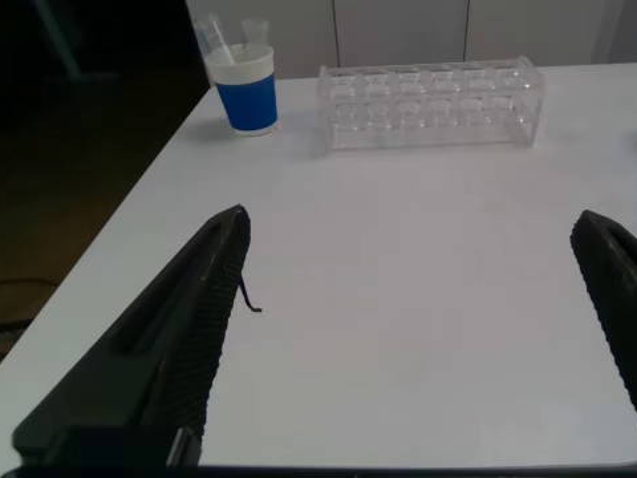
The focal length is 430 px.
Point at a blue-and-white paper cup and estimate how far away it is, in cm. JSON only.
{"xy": [243, 79], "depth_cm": 48.2}
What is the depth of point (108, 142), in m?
2.27
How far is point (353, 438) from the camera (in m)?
0.25
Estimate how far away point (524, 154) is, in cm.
46.9
